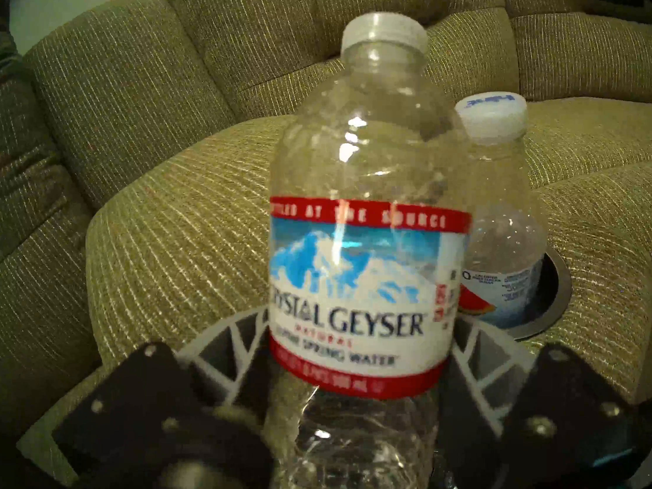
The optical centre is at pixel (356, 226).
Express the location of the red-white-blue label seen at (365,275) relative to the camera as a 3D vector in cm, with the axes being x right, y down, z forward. (0.2, 1.2, 6.9)
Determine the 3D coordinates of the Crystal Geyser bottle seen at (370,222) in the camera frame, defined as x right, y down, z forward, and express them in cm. (0.3, -0.1, 6.9)
